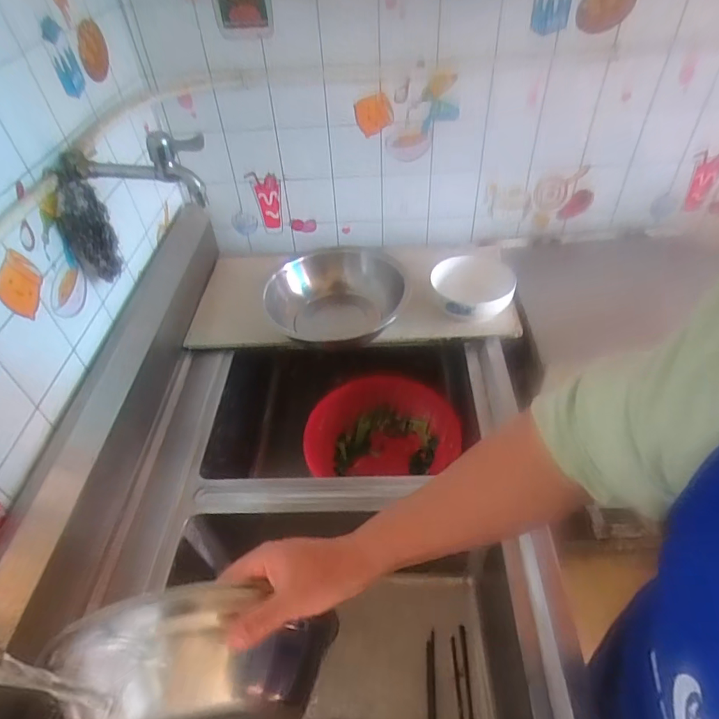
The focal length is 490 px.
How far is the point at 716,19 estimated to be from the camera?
76.0cm

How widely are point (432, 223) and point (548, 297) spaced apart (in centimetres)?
32.9

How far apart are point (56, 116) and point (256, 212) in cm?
43.3

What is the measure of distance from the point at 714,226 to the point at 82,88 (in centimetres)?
116.6

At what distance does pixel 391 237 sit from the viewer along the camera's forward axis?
110.8 cm

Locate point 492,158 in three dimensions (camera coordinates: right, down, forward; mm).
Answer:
(259, -392, 949)

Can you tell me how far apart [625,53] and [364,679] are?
3.332 feet

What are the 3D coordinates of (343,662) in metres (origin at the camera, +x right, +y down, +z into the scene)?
(-0.022, 0.435, 0.697)

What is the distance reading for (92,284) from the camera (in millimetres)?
677

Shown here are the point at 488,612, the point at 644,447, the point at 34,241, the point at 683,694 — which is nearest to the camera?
the point at 683,694

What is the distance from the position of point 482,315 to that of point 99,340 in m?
0.596

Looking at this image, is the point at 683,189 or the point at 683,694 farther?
the point at 683,189

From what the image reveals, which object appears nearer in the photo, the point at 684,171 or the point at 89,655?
the point at 89,655

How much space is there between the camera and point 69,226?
600 mm

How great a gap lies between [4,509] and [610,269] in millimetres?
1055

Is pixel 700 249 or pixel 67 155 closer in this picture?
pixel 67 155

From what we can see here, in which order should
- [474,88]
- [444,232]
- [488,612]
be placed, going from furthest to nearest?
[444,232] → [474,88] → [488,612]

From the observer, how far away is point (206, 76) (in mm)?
832

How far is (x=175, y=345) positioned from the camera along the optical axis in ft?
2.844

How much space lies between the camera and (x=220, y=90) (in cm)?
84.8

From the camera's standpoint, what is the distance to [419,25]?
23.24 inches

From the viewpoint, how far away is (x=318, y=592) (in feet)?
1.218

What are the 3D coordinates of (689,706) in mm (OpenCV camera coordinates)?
(157, 165, 231)
